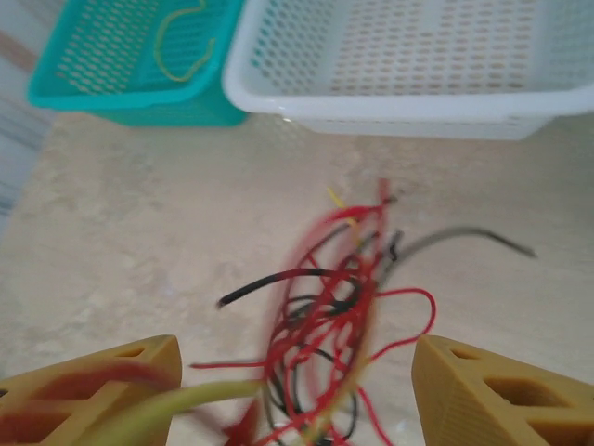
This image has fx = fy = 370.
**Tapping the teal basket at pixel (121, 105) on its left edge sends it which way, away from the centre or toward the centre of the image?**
toward the centre

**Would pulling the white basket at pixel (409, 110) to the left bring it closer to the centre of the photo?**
yes

